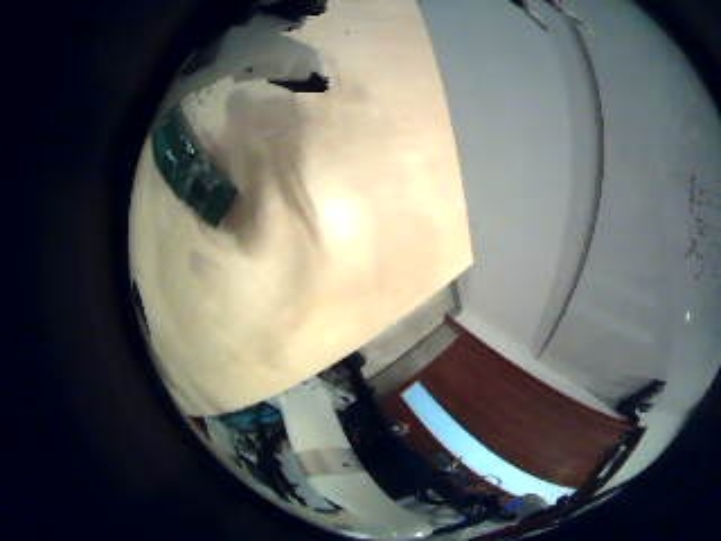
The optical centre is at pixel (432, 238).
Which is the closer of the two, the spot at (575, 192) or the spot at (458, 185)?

The spot at (458, 185).

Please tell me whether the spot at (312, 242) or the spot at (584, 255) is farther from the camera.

The spot at (584, 255).

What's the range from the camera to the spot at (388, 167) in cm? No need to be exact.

15 centimeters.

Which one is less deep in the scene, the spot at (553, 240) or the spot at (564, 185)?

The spot at (564, 185).

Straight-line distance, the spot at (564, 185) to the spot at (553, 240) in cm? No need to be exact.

22 centimeters.

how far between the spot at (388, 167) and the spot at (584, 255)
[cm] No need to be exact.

70 centimeters.

